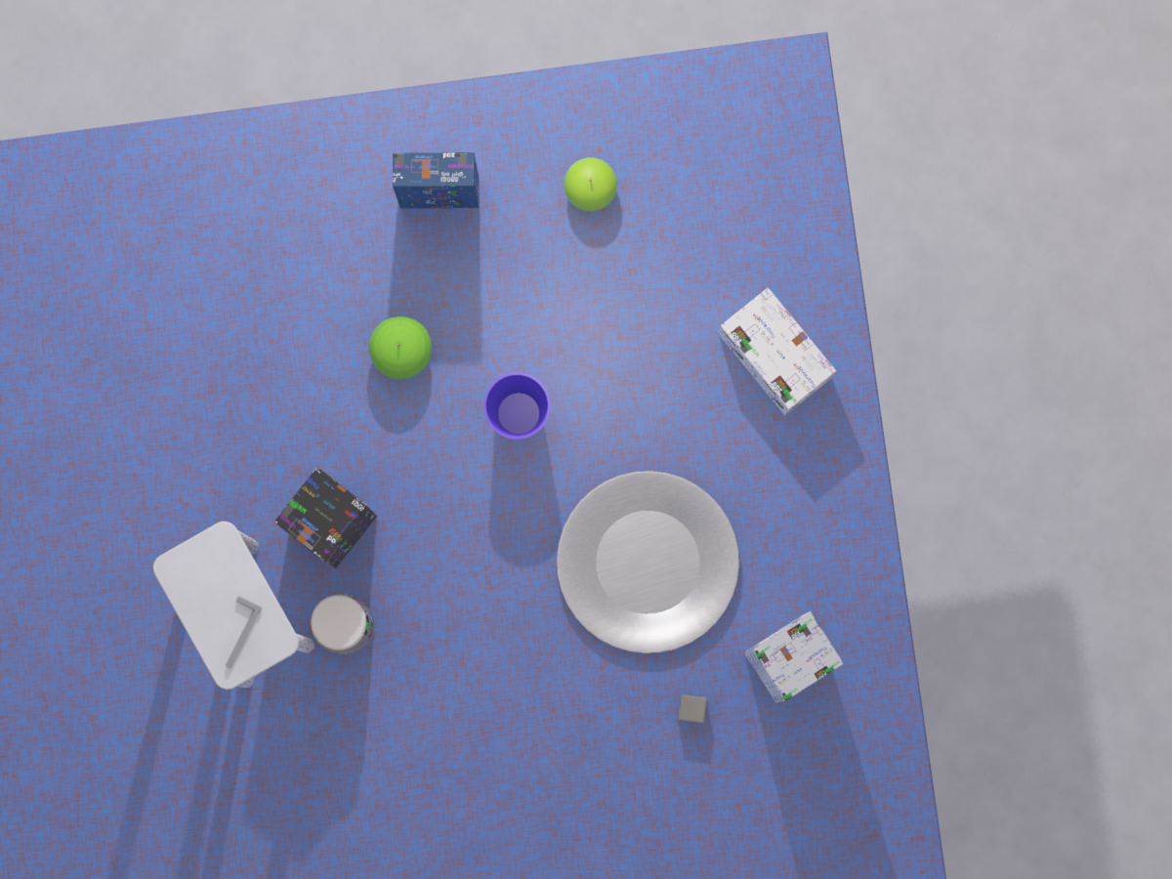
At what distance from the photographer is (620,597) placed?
4.011 m

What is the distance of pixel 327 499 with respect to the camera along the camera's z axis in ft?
12.560

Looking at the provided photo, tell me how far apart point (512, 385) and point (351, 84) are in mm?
1127

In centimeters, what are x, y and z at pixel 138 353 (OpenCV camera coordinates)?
(-52.1, -10.1, 403.9)

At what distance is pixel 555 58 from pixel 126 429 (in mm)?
1202

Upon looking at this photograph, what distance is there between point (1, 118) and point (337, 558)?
131.9 cm

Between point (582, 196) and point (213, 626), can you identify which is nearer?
point (213, 626)

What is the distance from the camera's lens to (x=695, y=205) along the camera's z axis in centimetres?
405.3

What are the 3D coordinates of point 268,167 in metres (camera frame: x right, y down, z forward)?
(-0.371, -0.318, 4.058)

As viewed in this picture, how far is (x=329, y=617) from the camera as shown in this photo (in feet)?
12.781

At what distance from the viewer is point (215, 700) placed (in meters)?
4.005

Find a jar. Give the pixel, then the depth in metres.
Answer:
(342, 624), 3.895 metres

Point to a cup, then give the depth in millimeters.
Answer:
[517, 405], 4030 millimeters

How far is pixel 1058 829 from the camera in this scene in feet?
16.064

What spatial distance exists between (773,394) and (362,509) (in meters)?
0.503

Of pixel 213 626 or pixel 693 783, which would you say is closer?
pixel 213 626

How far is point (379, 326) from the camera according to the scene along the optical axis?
3993 millimetres

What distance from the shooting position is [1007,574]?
492.7 centimetres

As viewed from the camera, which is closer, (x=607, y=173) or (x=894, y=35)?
(x=607, y=173)
